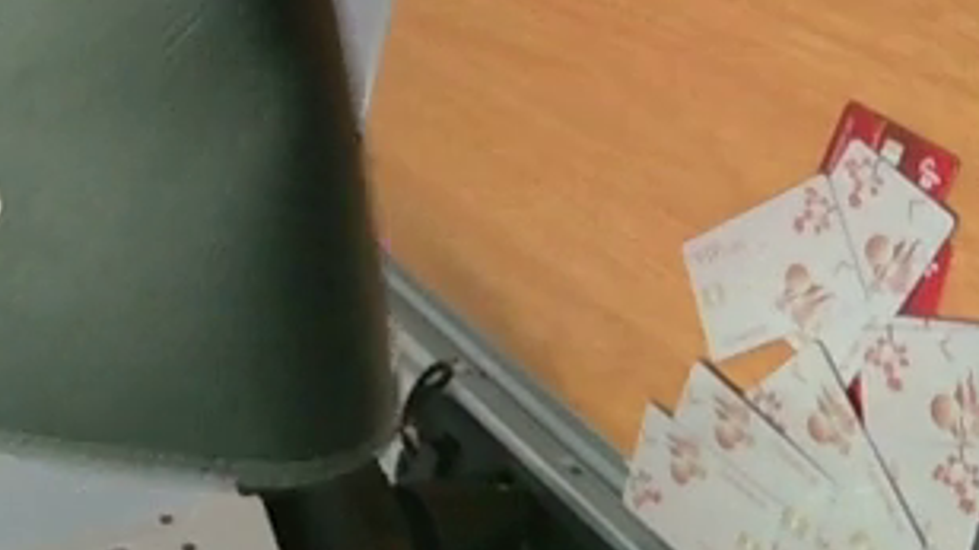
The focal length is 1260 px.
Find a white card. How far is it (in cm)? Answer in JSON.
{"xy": [748, 446], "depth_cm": 51.7}
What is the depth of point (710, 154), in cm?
54.6
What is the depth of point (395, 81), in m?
0.770
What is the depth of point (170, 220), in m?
0.147
